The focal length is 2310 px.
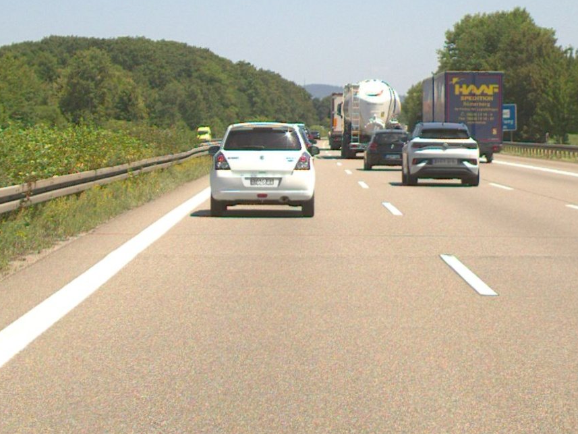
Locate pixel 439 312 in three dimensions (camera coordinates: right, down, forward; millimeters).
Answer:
(1225, 767, 18823)

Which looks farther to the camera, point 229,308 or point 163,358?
point 229,308

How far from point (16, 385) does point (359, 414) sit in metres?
2.30

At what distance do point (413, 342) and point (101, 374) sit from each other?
298 centimetres

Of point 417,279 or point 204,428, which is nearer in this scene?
point 204,428

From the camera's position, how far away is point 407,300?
66.1 ft

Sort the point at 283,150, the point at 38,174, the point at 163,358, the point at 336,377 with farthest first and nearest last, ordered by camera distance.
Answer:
the point at 283,150
the point at 38,174
the point at 163,358
the point at 336,377

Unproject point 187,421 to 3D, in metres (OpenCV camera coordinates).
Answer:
(-0.52, 1.04, 11.85)

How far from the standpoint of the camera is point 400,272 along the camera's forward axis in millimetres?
23841

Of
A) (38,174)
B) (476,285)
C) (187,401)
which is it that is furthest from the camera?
(38,174)

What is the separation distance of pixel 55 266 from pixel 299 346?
348 inches

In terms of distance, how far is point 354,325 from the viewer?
1761cm

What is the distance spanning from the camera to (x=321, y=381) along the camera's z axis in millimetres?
13744

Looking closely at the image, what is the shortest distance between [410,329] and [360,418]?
5300mm

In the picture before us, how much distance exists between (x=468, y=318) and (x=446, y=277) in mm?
4928

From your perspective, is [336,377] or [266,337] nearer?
[336,377]

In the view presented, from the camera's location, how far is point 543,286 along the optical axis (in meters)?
21.7

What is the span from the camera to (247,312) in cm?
1868

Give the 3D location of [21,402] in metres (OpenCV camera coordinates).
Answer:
(-1.46, 1.00, 12.65)

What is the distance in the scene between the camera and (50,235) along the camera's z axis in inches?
1128

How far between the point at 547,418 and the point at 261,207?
24008mm

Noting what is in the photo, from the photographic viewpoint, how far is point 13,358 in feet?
49.2

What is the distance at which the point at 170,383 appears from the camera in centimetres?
1369
